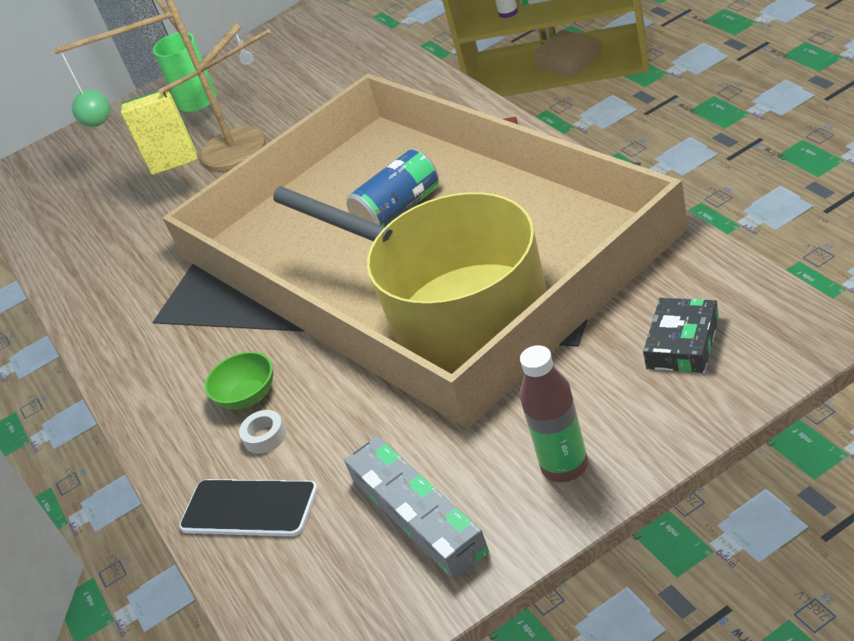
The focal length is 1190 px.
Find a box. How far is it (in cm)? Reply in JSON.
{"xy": [417, 507], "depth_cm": 121.3}
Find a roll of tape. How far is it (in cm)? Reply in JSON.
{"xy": [266, 439], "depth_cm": 137.1}
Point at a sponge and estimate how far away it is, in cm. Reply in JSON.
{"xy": [159, 131], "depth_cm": 172.4}
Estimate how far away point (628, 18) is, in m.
3.636
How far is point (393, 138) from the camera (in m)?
1.812
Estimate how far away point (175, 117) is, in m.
1.715
